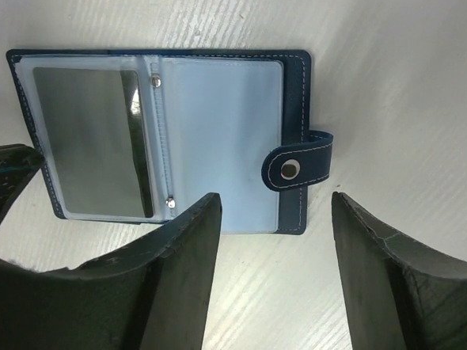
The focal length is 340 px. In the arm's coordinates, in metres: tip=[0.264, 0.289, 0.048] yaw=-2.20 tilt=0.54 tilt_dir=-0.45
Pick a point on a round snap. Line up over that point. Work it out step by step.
Round snap: at (290, 168)
Where the gripper would land: (275, 195)
Error right in the image ≈ 0.006 m
Error up in the image ≈ 0.013 m
Image right, in the arm's axes = (cos(yaw), sin(yaw)) = (cos(-2.20), sin(-2.20)) = (-0.589, -0.808)
Image up, in the arm's axes = (-sin(yaw), cos(yaw)) = (0.808, -0.589)
Move = error right * image right + error up * image up = 0.006 * (-0.589, -0.808) + 0.013 * (0.808, -0.589) = (0.007, -0.013) m
Target = tip + move = (0.264, 0.289) + (0.007, -0.013) = (0.271, 0.276) m
Length of the move = sqrt(0.007^2 + (-0.013)^2) = 0.015 m
Lined up before the move (within 0.02 m)? 0.015 < 0.02, so yes
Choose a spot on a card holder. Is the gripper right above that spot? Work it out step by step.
Card holder: at (160, 126)
Where the gripper would land: (275, 195)
Error right in the image ≈ -0.068 m
Error up in the image ≈ 0.021 m
Image right, in the arm's axes = (cos(yaw), sin(yaw)) = (cos(-2.20), sin(-2.20)) = (-0.589, -0.808)
Image up, in the arm's axes = (-sin(yaw), cos(yaw)) = (0.808, -0.589)
Move = error right * image right + error up * image up = -0.068 * (-0.589, -0.808) + 0.021 * (0.808, -0.589) = (0.057, 0.043) m
Target = tip + move = (0.264, 0.289) + (0.057, 0.043) = (0.321, 0.332) m
Length of the move = sqrt(0.057^2 + 0.043^2) = 0.071 m
Lined up (within 0.02 m)? 0.071 >= 0.02, so no
